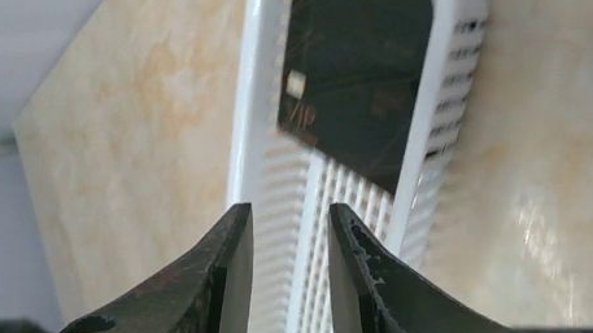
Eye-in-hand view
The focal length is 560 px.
Query: Give me the fingertip distance to the white slotted plastic tray at (264,79).
Result: Roughly 12.5 centimeters
